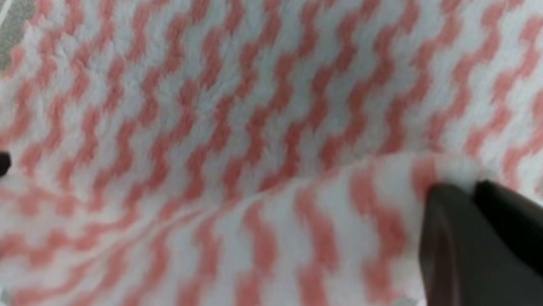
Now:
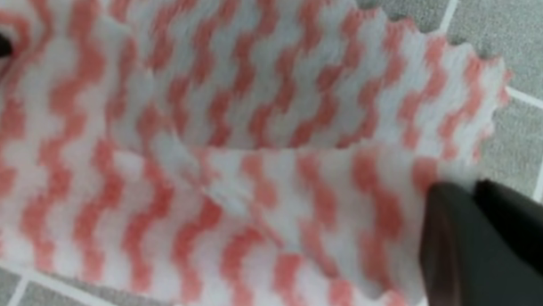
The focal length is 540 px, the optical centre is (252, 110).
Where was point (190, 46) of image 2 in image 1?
out of view
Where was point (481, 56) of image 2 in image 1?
out of view
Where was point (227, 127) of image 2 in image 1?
[354, 46]
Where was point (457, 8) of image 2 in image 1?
out of view
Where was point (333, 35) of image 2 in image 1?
out of view
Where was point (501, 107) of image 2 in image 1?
out of view
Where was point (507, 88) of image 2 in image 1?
out of view
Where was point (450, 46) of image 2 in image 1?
out of view
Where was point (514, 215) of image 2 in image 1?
on the gripper
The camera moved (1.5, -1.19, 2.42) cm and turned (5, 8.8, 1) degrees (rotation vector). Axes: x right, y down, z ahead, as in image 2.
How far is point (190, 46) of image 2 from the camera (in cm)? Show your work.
Match in image 1: out of view, so can't triangulate
Estimated depth ~ 19.2 cm
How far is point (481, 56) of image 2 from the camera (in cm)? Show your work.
Match in image 1: out of view, so can't triangulate
Estimated depth ~ 20.4 cm
